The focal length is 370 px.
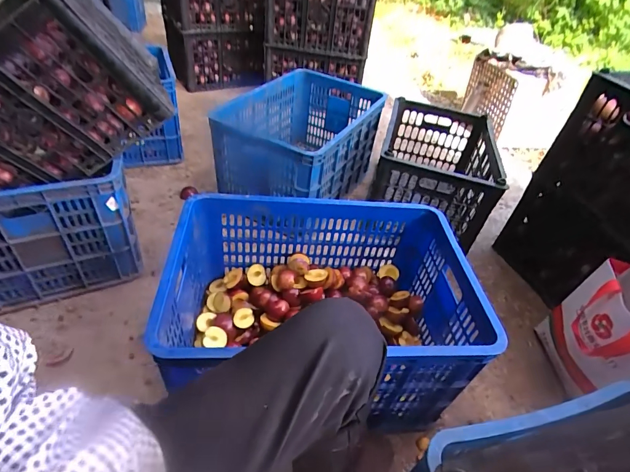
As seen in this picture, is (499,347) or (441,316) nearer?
(499,347)

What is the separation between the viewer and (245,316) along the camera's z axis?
819 mm

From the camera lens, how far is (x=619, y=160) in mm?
824

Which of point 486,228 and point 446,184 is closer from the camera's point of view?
point 446,184

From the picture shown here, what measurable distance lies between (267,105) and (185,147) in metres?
0.35

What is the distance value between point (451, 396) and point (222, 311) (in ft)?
1.64

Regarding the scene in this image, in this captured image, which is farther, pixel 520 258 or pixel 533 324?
pixel 520 258

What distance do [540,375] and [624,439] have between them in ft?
1.79

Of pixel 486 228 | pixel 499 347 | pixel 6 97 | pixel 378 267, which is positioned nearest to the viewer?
pixel 499 347

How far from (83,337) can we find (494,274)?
1.10 metres

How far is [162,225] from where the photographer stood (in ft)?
3.71

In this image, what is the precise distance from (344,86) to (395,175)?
1.549ft

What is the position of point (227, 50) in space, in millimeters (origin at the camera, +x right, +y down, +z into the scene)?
(-391, -833, 1652)

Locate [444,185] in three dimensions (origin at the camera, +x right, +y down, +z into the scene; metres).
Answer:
(0.355, -0.139, 1.010)

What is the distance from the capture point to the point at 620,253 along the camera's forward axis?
84.5cm

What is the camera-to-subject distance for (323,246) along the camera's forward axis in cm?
87.5

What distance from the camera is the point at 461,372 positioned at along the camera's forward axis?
60.7 centimetres

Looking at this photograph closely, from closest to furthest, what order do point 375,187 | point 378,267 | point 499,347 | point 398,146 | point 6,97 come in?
point 499,347, point 6,97, point 378,267, point 375,187, point 398,146

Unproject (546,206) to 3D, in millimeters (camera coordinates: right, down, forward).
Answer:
(639, -81, 1015)

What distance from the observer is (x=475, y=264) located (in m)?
1.11

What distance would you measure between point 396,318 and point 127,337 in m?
0.63

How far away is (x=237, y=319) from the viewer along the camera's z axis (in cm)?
81.1

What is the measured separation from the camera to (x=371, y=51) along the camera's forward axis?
2.45 meters
